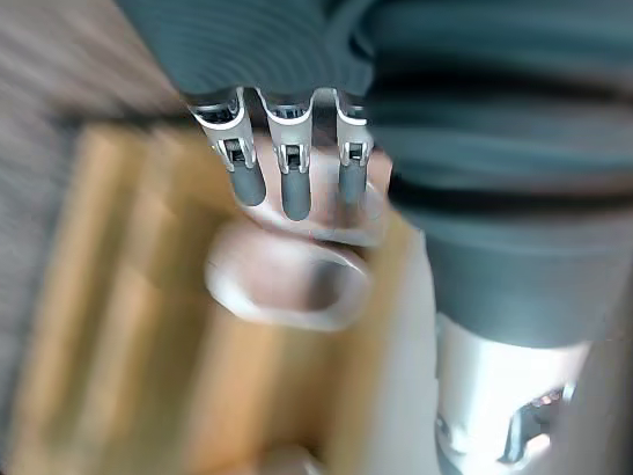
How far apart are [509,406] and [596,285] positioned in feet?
0.138

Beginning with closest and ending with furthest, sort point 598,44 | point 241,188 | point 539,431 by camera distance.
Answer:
point 598,44, point 539,431, point 241,188

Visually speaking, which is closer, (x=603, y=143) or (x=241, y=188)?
(x=603, y=143)

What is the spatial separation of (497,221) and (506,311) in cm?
2.2

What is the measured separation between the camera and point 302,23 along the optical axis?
0.055 meters

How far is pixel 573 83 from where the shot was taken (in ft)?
0.154

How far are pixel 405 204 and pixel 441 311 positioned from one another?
0.091 feet

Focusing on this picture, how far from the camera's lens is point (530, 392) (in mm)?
81

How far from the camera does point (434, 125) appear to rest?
0.176 feet

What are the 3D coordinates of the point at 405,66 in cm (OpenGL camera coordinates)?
(1.3, 2.5, -5.3)

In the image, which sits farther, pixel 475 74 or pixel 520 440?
pixel 520 440

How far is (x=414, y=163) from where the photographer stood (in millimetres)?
63

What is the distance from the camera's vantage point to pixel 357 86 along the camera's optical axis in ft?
0.222

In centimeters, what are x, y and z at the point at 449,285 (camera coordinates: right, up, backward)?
(3.0, -1.1, -7.8)

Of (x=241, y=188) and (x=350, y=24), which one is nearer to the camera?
(x=350, y=24)

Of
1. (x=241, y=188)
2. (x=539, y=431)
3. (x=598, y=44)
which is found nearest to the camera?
(x=598, y=44)

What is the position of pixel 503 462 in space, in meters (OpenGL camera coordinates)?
(0.064, -0.077, -0.115)

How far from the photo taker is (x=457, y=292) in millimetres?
77

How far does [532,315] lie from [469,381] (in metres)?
0.026

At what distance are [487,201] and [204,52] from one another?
0.059m

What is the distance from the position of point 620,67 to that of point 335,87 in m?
0.044

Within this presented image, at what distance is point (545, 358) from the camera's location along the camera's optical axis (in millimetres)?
75

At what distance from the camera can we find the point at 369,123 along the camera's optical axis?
2.46 inches
